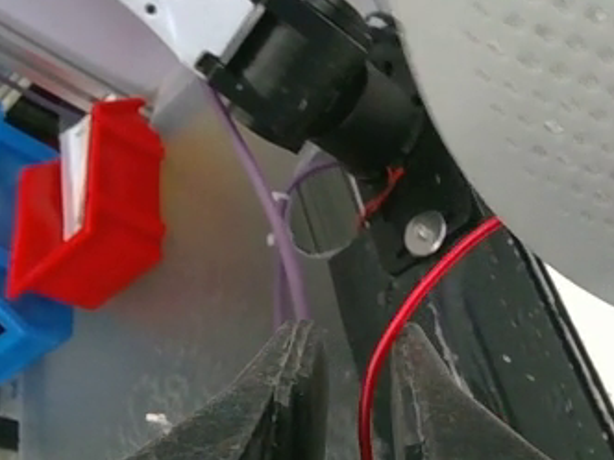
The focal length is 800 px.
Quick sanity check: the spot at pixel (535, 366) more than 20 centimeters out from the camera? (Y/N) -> Y
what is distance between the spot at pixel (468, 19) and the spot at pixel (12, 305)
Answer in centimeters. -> 67.0 centimeters or so.
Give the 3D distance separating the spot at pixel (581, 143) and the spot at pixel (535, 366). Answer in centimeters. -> 31.1 centimeters
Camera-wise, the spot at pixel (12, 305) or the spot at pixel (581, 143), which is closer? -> That would be the spot at pixel (581, 143).
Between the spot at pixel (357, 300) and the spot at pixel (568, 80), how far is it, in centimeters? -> ~41.0 centimeters
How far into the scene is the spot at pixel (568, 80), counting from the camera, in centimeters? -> Roughly 10.5 centimeters.
